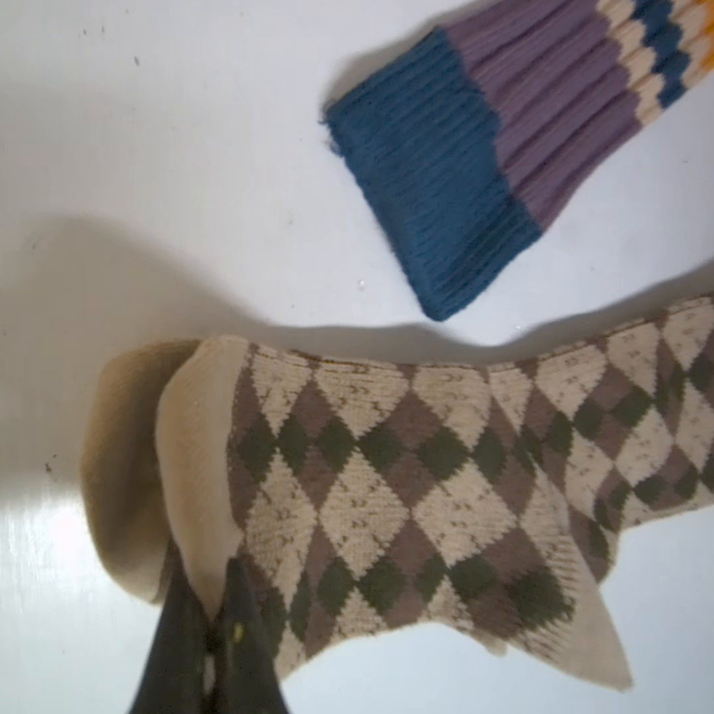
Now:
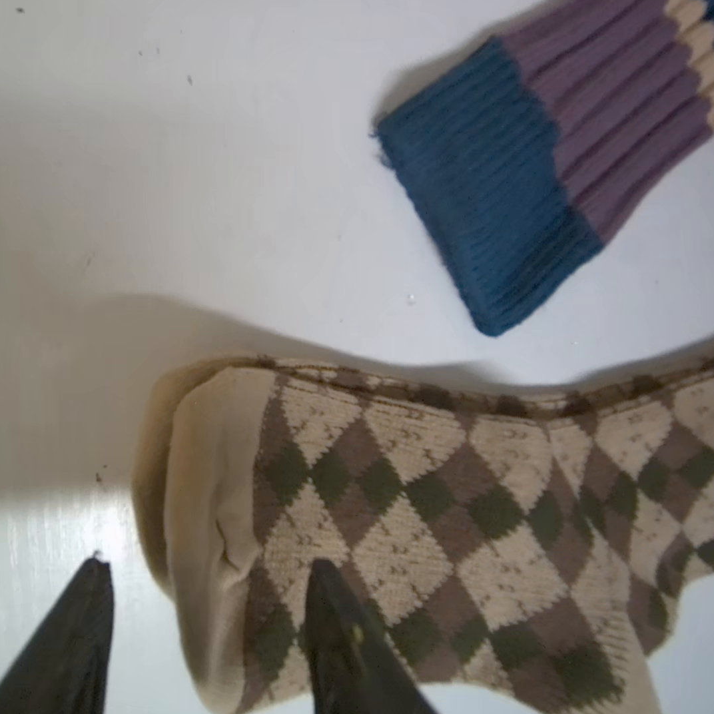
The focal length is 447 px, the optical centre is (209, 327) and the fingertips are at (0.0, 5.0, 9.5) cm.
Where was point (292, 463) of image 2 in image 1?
[262, 435]
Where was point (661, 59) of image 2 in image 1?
[594, 54]
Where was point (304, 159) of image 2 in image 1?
[254, 144]
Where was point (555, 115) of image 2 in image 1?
[496, 105]
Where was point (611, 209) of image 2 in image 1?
[549, 198]
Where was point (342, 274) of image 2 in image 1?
[293, 258]
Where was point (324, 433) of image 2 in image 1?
[283, 400]
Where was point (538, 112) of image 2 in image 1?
[479, 102]
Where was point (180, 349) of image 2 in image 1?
[129, 333]
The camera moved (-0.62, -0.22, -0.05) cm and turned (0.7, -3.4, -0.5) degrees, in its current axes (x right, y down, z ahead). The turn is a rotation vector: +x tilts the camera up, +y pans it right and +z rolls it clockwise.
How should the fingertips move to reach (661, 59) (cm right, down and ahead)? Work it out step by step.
Same point in image 1: (594, 54)
Lens distortion: small
Without the rotation = (594, 54) rotated by (-0.7, 3.4, 0.5) degrees = (642, 50)
Parallax in x = 642 - 661 = -19 px
Pixels from centre = 642 - 209 = 433 px
Depth = (focal length · move right - pixels from centre · move ahead) / parallax = (447 · (-0.62) - 433 · (-0.05)) / (-19) = (-277.14 - (-21.65)) / (-19) = -255.49 / (-19) = 13.4 cm
Right of the camera ≈ 13.6 cm
Down from the camera ≈ -7.6 cm
From the fingertips = (right, down, depth) - fingertips = (13.6, -7.6, 13.4) - (0.0, 5.0, 9.5) = (13.6, -12.6, 3.9) cm
Between the fingers? no
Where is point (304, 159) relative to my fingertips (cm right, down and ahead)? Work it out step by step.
Same point in image 1: (254, 144)
Lens distortion: small
Without the rotation = (254, 144) rotated by (-0.7, 3.4, 0.5) degrees = (282, 149)
Parallax in x = 282 - 304 = -22 px
Pixels from centre = 282 - 209 = 73 px
Depth = (focal length · move right - pixels from centre · move ahead) / parallax = (447 · (-0.62) - 73 · (-0.05)) / (-22) = (-277.14 - (-3.65)) / (-22) = -273.49 / (-22) = 12.4 cm
Right of the camera ≈ 2.6 cm
Down from the camera ≈ -4.4 cm
From the fingertips = (right, down, depth) - fingertips = (2.6, -4.4, 12.4) - (0.0, 5.0, 9.5) = (2.6, -9.4, 2.9) cm
Between the fingers? no
